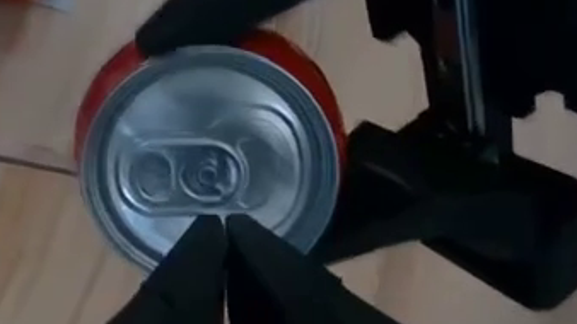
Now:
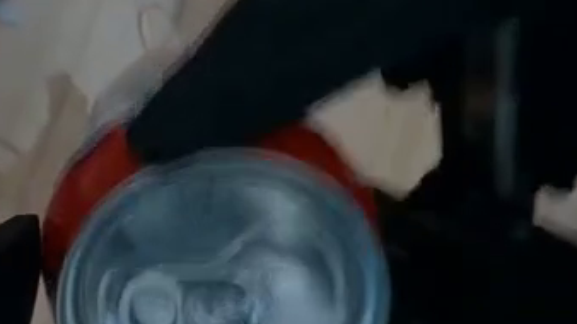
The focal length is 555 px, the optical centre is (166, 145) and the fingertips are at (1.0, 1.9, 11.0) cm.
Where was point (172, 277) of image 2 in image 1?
[169, 146]
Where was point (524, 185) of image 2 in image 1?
[495, 121]
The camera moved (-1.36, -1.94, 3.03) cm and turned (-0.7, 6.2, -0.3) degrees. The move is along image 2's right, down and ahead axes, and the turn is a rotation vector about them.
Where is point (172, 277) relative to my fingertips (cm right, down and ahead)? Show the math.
Same point in image 1: (169, 146)
Lens distortion: small
With the camera's turn undone = (169, 146) rotated by (0.7, -6.2, 0.3) degrees = (109, 139)
Shift in y = 139 − 277 = -138 px
Pixels from centre = 139 − 145 = -6 px
Depth = (focal length × move down − pixels from centre × move ahead) ÷ shift = (555 × (-1.94) − (-6) × 3.03) ÷ (-138) = (-1076.7 − (-18.18)) ÷ (-138) = -1058.52 ÷ (-138) = 7.7 cm
Right of the camera = (x − centre x) × depth ÷ focal length = (172 − 166) × 7.7 ÷ 555 = 0.1 cm
Down from the camera = (y − centre y) × depth ÷ focal length = (277 − 145) × 7.7 ÷ 555 = 1.8 cm
From the fingertips = (right, down, depth) − fingertips = (0.1, 1.8, 7.7) − (1.0, 1.9, 11.0) = (-0.9, -0.1, -3.3) cm
Would closing now pinch that exact spot? maybe
